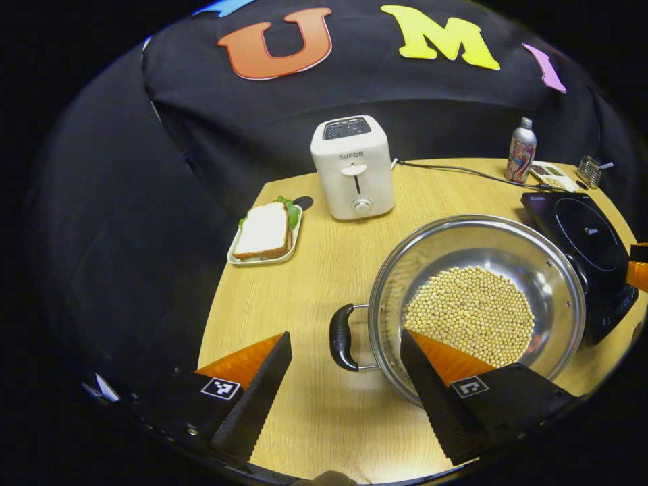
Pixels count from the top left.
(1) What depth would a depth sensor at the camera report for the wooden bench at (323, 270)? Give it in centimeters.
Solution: Roughly 32.5 cm from the viewpoint.
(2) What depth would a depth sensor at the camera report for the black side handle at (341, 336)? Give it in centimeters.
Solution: Roughly 20.1 cm from the viewpoint.
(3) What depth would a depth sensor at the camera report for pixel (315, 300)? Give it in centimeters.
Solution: Roughly 29.1 cm from the viewpoint.
